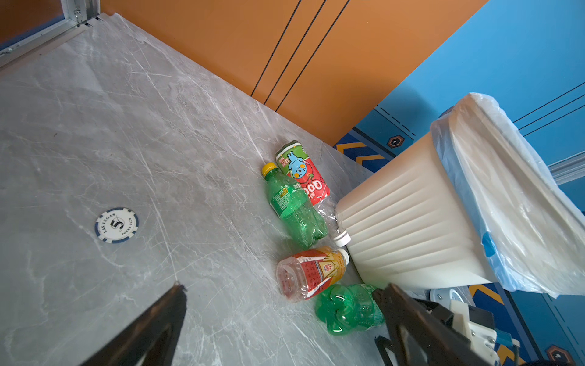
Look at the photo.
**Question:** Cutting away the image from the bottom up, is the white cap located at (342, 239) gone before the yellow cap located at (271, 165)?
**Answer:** yes

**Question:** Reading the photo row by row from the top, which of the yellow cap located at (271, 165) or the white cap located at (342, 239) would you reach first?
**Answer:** the yellow cap

